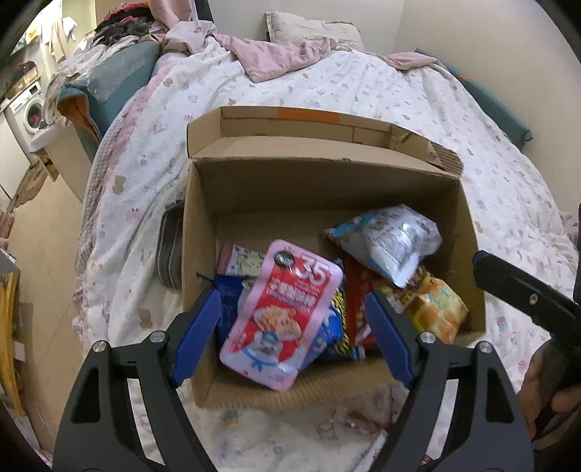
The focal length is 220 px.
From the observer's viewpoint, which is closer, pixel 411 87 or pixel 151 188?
pixel 151 188

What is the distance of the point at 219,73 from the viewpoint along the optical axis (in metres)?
0.451

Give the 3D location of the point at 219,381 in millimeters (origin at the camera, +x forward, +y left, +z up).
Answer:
(151, 61, -124)

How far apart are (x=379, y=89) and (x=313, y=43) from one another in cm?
33.3

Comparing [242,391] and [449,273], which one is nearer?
[242,391]

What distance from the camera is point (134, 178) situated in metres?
0.261

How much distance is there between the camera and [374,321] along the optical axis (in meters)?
0.097

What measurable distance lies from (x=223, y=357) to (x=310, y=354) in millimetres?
67

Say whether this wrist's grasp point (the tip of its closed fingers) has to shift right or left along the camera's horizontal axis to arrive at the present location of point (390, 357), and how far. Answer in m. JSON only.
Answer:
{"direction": "right", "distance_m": 0.041}

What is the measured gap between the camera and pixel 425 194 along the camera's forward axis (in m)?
0.233

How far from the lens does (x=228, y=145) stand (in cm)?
21.3

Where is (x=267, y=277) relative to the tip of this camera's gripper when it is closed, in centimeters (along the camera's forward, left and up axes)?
(3.2, 1.8, 0.2)

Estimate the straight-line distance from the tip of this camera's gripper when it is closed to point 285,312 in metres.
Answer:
0.034

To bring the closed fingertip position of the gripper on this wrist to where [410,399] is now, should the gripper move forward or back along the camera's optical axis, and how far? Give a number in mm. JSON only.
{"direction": "back", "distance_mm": 85}

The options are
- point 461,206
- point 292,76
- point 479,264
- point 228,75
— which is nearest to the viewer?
point 479,264

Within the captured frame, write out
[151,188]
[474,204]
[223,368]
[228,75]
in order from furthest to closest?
[228,75] > [474,204] > [151,188] > [223,368]

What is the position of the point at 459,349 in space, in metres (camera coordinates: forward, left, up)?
(0.060, -0.066, -0.046)

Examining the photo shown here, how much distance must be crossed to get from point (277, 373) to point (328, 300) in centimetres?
6.9

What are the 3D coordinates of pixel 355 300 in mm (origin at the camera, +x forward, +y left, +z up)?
(216, -65, -69)

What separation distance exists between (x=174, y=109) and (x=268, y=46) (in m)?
0.533

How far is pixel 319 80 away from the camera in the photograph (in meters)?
0.543

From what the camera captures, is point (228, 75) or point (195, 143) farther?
point (228, 75)

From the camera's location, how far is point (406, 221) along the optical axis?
7.98 inches

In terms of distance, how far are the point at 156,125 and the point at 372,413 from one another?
1.678 ft

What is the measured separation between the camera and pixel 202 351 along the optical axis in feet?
0.266

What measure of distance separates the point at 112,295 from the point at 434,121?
892mm

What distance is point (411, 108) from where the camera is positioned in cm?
53.1
